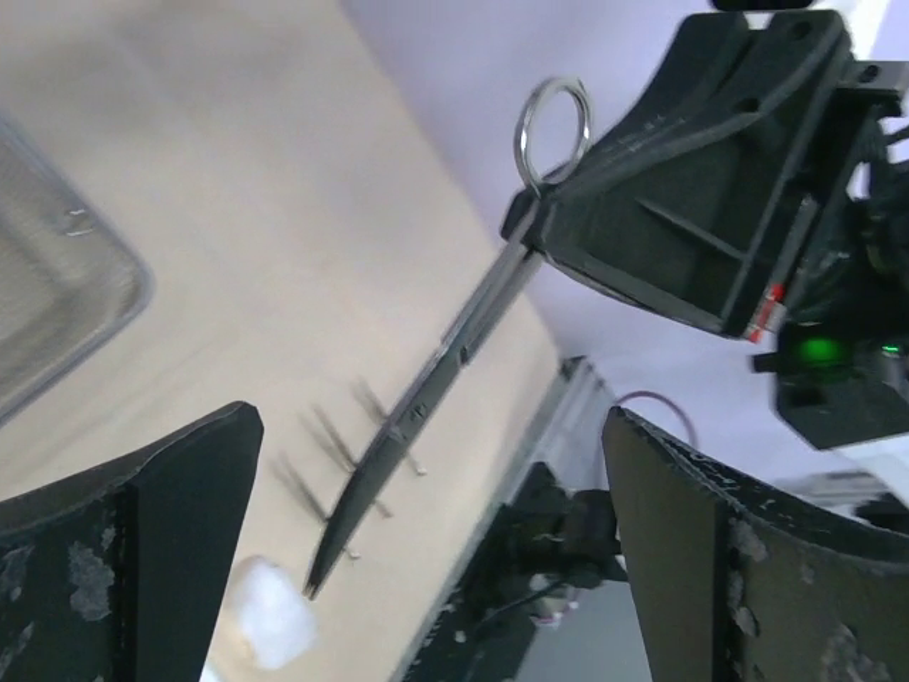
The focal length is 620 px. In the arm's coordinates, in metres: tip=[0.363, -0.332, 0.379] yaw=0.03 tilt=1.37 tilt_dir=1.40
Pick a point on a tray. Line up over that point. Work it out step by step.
Tray: at (2, 280)
Spot straight below the gripper: (428, 417)
Offset right in the picture ≈ -0.067 m
Offset up in the picture ≈ 0.147 m
Picture right, in the arm's axes = (cos(yaw), sin(yaw)) = (cos(0.03), sin(0.03)) = (1.000, 0.030)
Picture up, in the arm's axes = (-sin(yaw), cos(yaw)) = (-0.030, 1.000)
Move = offset right × picture right + offset up × picture up = -0.067 × (1.000, 0.030) + 0.147 × (-0.030, 1.000) = (-0.071, 0.145) m
New position = tip + move = (0.363, -0.332) + (-0.071, 0.145) = (0.292, -0.187) m
Length of the move = √((-0.071)² + 0.145²) = 0.161 m
Lined up before moving (within 0.02 m)? 0.161 ≥ 0.02, so no
